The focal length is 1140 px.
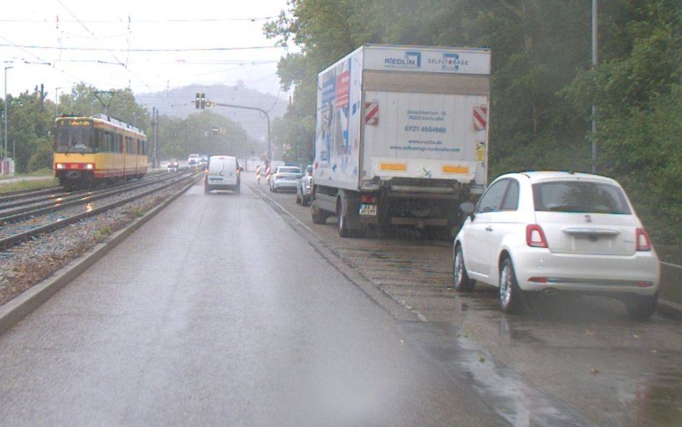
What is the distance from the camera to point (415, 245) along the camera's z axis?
22.9m

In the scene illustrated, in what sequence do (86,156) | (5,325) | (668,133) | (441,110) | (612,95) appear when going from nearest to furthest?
1. (5,325)
2. (668,133)
3. (441,110)
4. (612,95)
5. (86,156)

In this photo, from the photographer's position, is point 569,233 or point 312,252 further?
point 312,252

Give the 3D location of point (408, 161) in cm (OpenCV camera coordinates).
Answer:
(130, -97, 2254)

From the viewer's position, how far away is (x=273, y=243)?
873 inches

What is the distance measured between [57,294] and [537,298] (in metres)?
5.29

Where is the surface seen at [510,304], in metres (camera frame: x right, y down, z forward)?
(1.80, 0.92, 12.49)

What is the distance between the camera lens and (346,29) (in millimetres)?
68471

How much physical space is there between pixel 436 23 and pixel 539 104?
4379mm

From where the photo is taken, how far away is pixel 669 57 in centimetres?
2400

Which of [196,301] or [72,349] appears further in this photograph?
[196,301]

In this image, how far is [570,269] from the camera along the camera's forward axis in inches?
485

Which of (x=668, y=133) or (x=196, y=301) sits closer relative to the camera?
(x=196, y=301)

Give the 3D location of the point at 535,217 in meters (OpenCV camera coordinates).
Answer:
(2.09, 0.03, 12.61)

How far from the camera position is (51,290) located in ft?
41.2

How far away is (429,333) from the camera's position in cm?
2251

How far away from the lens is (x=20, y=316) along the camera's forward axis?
34.9 ft

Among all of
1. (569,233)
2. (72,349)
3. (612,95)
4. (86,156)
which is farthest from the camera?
(86,156)

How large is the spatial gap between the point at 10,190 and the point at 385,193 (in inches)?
1254

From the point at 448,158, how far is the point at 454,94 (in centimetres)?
120

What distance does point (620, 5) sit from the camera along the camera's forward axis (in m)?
42.1

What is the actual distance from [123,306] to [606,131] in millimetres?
14711

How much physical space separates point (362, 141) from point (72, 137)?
125 ft
